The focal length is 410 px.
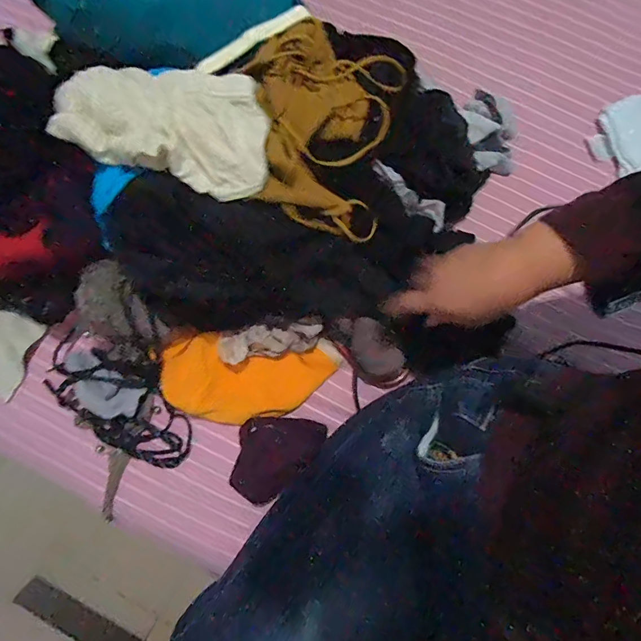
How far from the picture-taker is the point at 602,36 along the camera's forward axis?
0.621 metres

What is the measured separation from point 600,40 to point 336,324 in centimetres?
59.9

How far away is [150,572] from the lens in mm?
1012

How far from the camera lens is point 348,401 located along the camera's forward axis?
1.748ft

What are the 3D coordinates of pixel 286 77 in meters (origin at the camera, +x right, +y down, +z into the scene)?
(-0.034, -0.244, 0.417)

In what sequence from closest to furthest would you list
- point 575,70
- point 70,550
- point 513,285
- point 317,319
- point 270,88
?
1. point 513,285
2. point 270,88
3. point 317,319
4. point 575,70
5. point 70,550

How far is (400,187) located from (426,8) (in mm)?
375

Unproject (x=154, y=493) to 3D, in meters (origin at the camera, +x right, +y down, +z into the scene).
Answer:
(-0.205, 0.214, 0.512)

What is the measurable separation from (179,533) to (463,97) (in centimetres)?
70.0

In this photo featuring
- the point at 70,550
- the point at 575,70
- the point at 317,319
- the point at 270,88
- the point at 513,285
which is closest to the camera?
the point at 513,285

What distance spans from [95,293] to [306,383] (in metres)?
0.264

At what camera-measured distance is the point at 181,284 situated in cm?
47.4

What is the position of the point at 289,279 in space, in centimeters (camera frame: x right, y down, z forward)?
(-3.6, -4.8, 48.3)

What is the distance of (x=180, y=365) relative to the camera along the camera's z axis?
0.488 metres

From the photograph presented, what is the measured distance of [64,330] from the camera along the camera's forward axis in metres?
0.534

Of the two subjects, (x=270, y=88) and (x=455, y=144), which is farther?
(x=455, y=144)

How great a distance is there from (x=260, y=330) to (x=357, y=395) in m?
0.152

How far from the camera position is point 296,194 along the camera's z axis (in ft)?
1.339

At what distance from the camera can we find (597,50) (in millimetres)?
613

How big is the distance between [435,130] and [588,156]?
23.2cm

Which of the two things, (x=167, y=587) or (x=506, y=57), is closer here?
(x=506, y=57)

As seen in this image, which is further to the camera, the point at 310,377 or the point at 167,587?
the point at 167,587

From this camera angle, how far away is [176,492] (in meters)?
0.512
